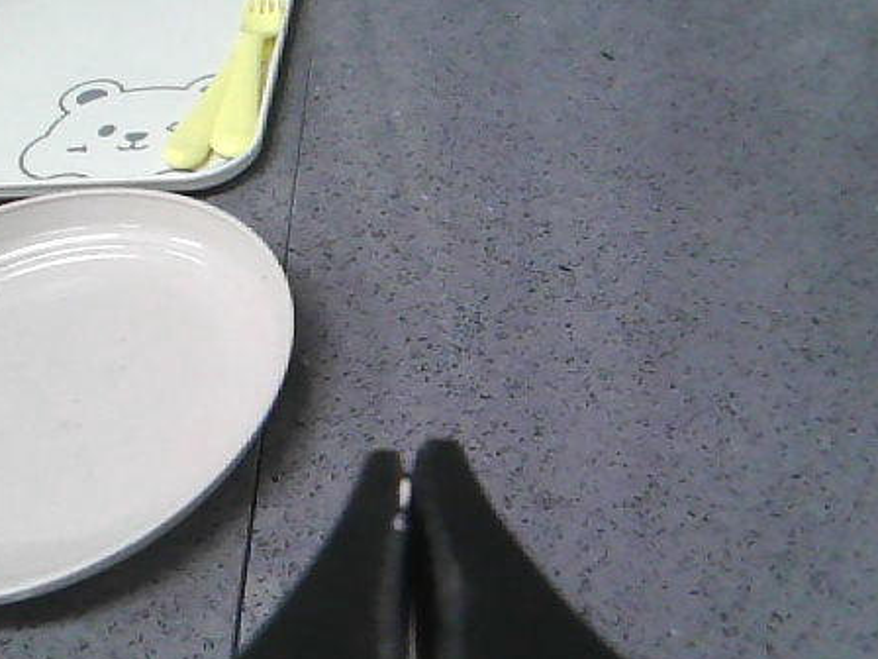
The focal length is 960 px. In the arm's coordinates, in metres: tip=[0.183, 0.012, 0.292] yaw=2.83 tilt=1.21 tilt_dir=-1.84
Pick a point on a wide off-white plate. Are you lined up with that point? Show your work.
Wide off-white plate: pixel (24, 391)
Spot straight below the gripper: below the picture
Gap right in the picture ≈ -0.180 m
Gap up in the picture ≈ 0.186 m
Picture right, in the arm's axes = (cos(yaw), sin(yaw)) = (cos(2.83), sin(2.83)) = (-0.952, 0.307)
Picture up, in the arm's axes = (-sin(yaw), cos(yaw)) = (-0.307, -0.952)
Move = gap right × picture right + gap up × picture up = -0.180 × (-0.952, 0.307) + 0.186 × (-0.307, -0.952) = (0.114, -0.232) m
Target = tip + move = (0.183, 0.012) + (0.114, -0.232) = (0.297, -0.220) m
Distance to move = √(0.114² + (-0.232)²) = 0.258 m
Lined up (within 0.02 m)? 0.258 ≥ 0.02, so no
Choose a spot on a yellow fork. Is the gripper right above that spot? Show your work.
Yellow fork: pixel (230, 93)
Spot straight below the gripper: below the picture
Gap right in the picture ≈ -0.121 m
Gap up in the picture ≈ 0.378 m
Picture right, in the arm's axes = (cos(yaw), sin(yaw)) = (cos(2.83), sin(2.83)) = (-0.952, 0.307)
Picture up, in the arm's axes = (-sin(yaw), cos(yaw)) = (-0.307, -0.952)
Move = gap right × picture right + gap up × picture up = -0.121 × (-0.952, 0.307) + 0.378 × (-0.307, -0.952) = (-0.001, -0.397) m
Target = tip + move = (0.183, 0.012) + (-0.001, -0.397) = (0.182, -0.385) m
Distance to move = √((-0.001)² + (-0.397)²) = 0.397 m
Lined up (within 0.02 m)? 0.397 ≥ 0.02, so no
